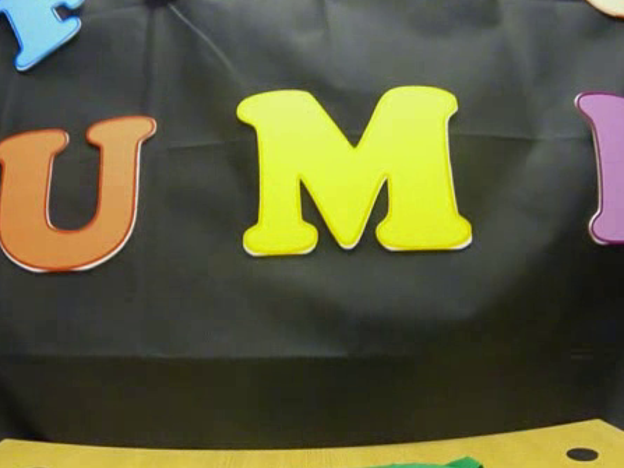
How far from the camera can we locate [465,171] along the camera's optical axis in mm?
624

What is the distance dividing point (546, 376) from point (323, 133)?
0.54 m

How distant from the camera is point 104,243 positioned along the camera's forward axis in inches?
22.56

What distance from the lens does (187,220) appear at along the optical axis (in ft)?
1.94

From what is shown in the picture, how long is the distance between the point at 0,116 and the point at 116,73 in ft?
0.68

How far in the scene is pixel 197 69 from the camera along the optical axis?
0.62m

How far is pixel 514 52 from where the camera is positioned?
0.65m

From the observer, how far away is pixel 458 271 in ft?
1.98

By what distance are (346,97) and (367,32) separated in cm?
14.7

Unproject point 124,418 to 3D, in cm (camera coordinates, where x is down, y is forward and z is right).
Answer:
(28.7, 53.8, -26.5)

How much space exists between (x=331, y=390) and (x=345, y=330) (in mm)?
98

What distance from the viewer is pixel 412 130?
0.63 meters

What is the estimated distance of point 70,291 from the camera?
55.4 centimetres

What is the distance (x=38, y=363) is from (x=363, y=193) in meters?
0.54

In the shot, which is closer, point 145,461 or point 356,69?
point 145,461

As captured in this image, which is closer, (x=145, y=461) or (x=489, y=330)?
(x=145, y=461)

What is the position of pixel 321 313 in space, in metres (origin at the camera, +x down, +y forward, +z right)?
(0.118, 0.580, 0.014)

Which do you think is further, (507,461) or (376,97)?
(376,97)

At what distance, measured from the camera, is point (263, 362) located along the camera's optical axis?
0.57 meters

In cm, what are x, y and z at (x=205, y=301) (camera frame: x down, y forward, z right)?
(9.9, 57.3, -14.0)

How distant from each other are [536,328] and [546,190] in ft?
0.78
